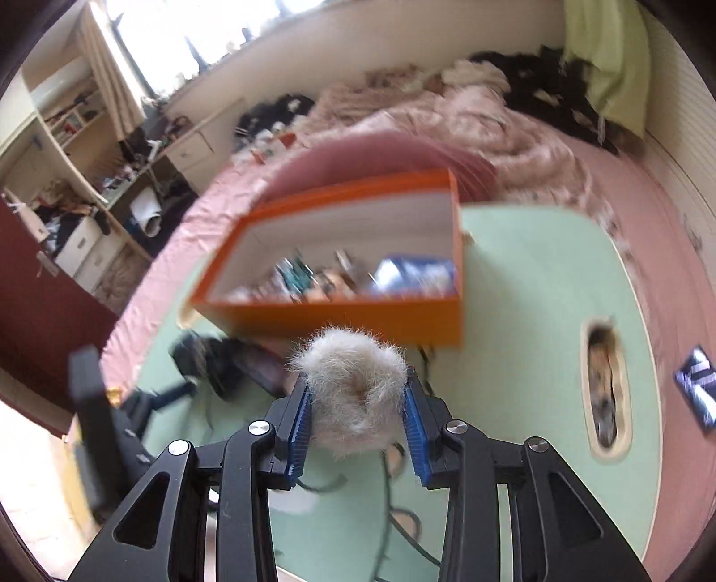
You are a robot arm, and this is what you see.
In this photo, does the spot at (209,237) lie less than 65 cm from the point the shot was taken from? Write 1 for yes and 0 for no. 0
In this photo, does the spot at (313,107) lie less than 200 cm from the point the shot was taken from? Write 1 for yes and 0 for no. 1
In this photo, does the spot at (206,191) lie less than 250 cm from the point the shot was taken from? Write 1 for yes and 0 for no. 1
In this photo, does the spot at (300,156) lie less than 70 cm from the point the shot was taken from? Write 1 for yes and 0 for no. 1
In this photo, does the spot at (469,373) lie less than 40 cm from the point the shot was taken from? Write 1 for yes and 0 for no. 1
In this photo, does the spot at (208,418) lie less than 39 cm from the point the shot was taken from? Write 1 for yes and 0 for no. 1
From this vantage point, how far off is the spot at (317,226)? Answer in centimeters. ~28.1 cm
